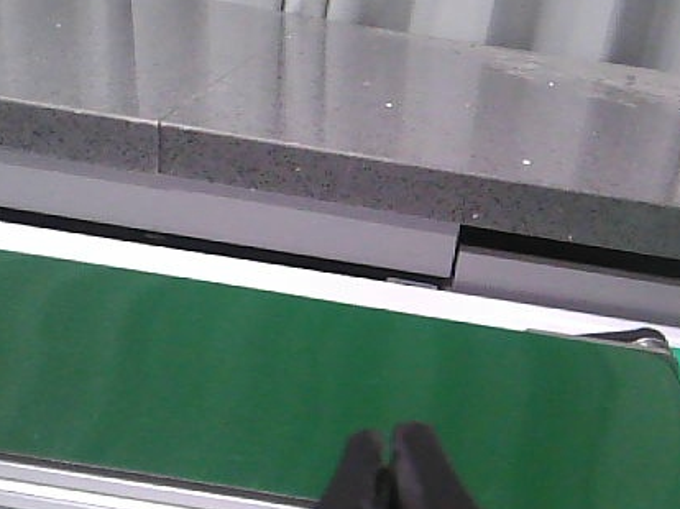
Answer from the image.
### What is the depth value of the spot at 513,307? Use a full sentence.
From the lens, the spot at 513,307 is about 58.4 cm away.

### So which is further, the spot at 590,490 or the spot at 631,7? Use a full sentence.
As for the spot at 590,490 and the spot at 631,7, the farther away is the spot at 631,7.

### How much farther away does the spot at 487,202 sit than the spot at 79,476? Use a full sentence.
The camera's distance to the spot at 487,202 is greater than its distance to the spot at 79,476 by 27.5 cm.

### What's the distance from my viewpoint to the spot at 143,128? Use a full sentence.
Relative to the camera, the spot at 143,128 sits at a depth of 57.1 cm.

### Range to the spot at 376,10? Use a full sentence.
The camera is separated from the spot at 376,10 by 111.5 cm.

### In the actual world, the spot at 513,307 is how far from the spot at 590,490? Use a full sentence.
The 3D distance between the spot at 513,307 and the spot at 590,490 comes to 29.1 cm.

